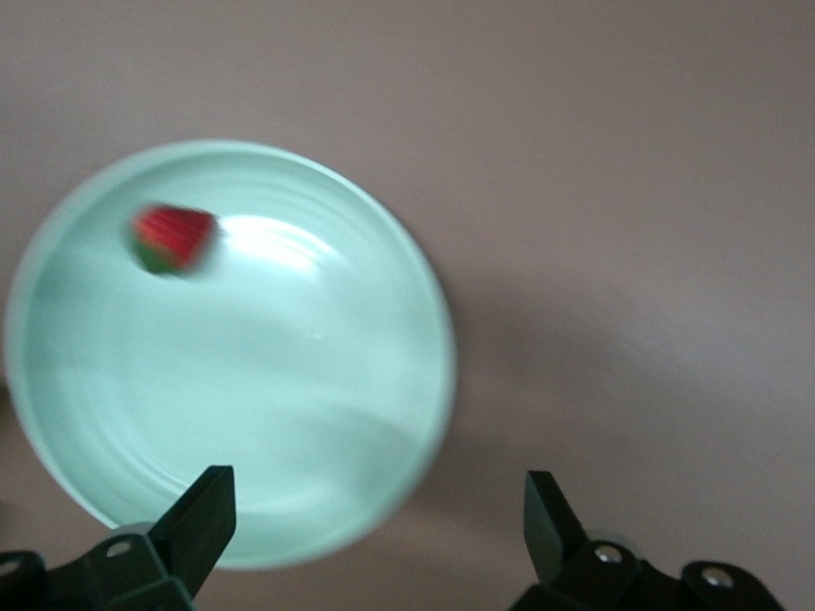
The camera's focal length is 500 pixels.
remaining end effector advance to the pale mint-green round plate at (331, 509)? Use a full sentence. The forward distance from the fingertips along the gripper's pointing direction to the pale mint-green round plate at (331, 509) is 0.075 metres.
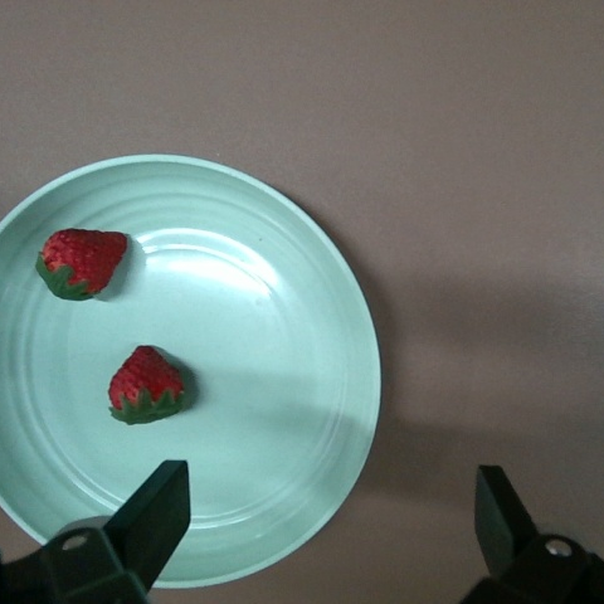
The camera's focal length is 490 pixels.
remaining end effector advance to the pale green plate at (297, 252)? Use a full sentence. The forward distance from the fingertips along the gripper's pointing direction to the pale green plate at (297, 252) is 0.067 metres.
